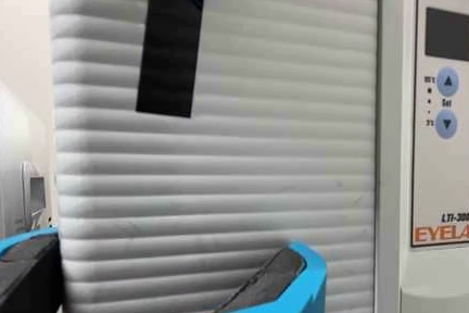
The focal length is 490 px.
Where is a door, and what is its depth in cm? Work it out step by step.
Position in the image: (233, 149)
Edge pixels: (59, 215), (374, 215)
Size in pixels = 374 - 59 = 315 px
Physical size ≈ 10.0 cm
Depth = focal length * physical size / size in pixels = 490 * 10.0 / 315 = 15.6 cm
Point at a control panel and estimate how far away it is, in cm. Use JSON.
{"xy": [445, 116], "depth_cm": 18.6}
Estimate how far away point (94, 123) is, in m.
0.132
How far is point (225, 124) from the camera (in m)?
0.147
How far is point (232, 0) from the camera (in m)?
0.144
